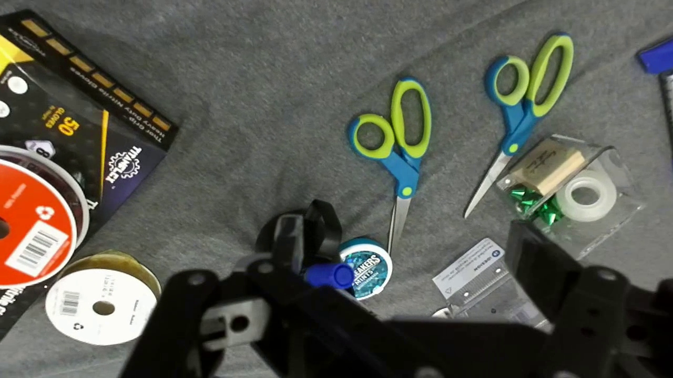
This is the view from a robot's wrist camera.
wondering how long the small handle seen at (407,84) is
close to 7.8 cm
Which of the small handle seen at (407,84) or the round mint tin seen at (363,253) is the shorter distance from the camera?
The small handle is in front.
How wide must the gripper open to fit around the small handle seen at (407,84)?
Maybe 4.1 cm.
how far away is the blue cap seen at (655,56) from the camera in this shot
The blue cap seen at (655,56) sits about 40.3 cm away.
